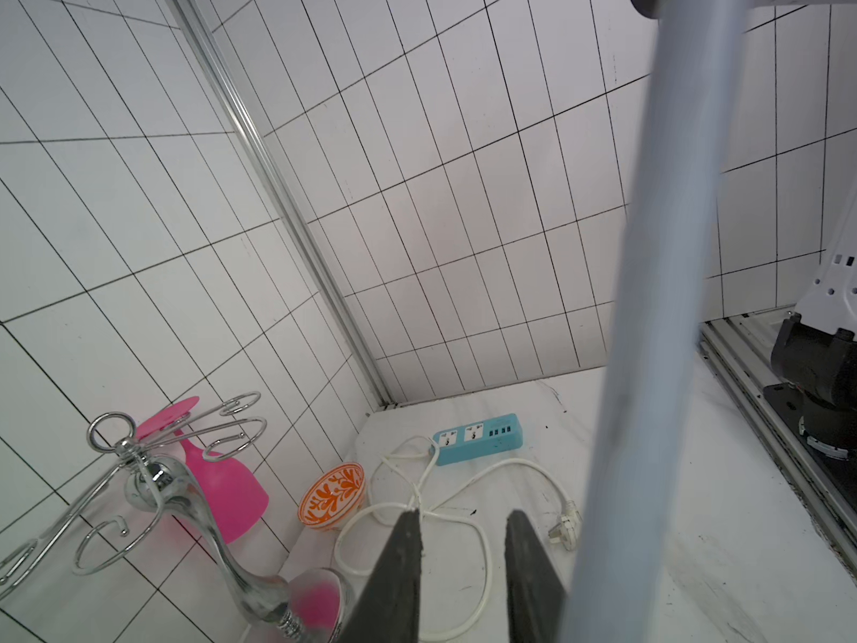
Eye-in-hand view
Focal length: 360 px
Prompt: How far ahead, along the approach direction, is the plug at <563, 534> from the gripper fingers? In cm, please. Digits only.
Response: 21.2

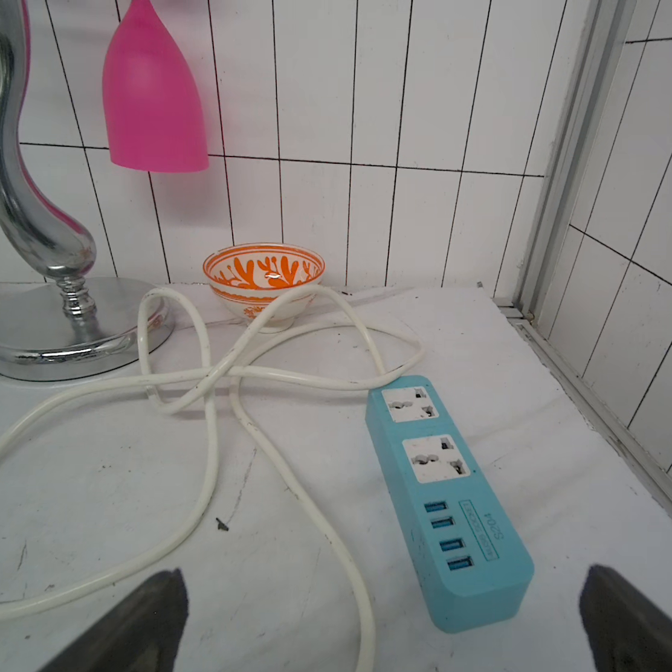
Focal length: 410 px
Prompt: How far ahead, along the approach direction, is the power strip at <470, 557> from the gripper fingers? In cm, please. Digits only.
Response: 7.5

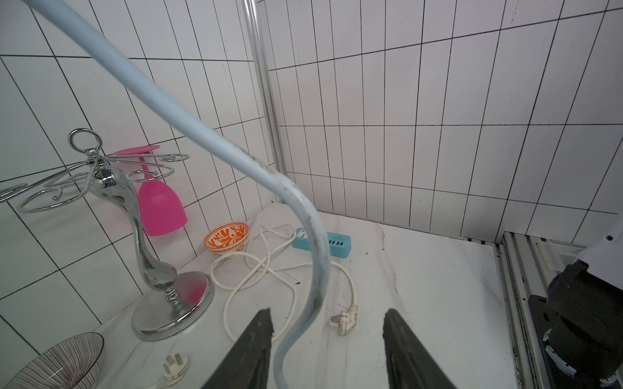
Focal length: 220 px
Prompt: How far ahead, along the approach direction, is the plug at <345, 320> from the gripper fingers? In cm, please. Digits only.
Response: 17.7

